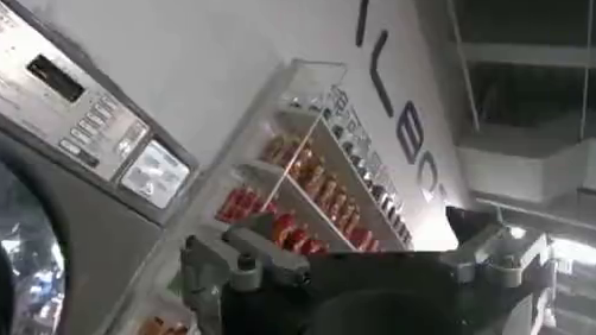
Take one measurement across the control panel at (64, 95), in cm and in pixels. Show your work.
True size ≈ 10.6 cm
Endpoints: (33, 134), (84, 71)
Apparent size = √((84 − 33)² + (134 − 71)²) = 81 px
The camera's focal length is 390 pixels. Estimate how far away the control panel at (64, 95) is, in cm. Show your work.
Distance from the camera = focal length × true size / apparent size = 390 × 10.6 / 81 = 51.0 cm
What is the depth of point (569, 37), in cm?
337.5
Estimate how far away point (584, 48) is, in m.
3.241
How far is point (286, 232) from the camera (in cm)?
200.3
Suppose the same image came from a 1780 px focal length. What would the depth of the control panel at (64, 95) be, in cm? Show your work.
Distance from the camera = focal length × true size / apparent size = 1780 × 10.6 / 81 = 232.9 cm
